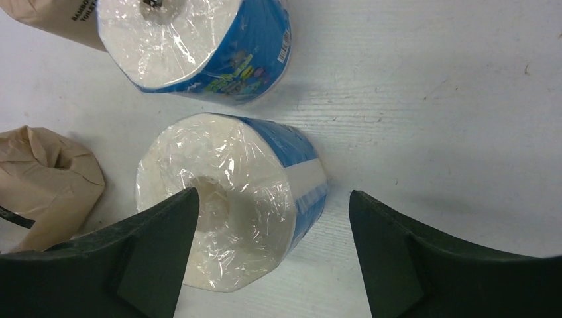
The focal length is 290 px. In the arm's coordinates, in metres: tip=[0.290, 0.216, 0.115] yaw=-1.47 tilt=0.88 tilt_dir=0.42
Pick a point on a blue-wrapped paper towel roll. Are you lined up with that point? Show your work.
Blue-wrapped paper towel roll: pixel (246, 159)
Where the gripper would land if lowered straight down: (277, 192)
Gap right in the picture ≈ -0.017 m
Gap up in the picture ≈ 0.018 m
Picture right, in the arm's axes = (cos(yaw), sin(yaw)) = (cos(-1.47), sin(-1.47)) = (0.101, -0.995)
Picture up, in the arm's axes = (-sin(yaw), cos(yaw)) = (0.995, 0.101)
Move = gap right × picture right + gap up × picture up = -0.017 × (0.101, -0.995) + 0.018 × (0.995, 0.101) = (0.016, 0.019) m
Goal = tip + move = (0.290, 0.216) + (0.016, 0.019) = (0.306, 0.235) m
Length of the move = √(0.016² + 0.019²) = 0.025 m
Lined up (within 0.02 m)? 0.025 ≥ 0.02, so no
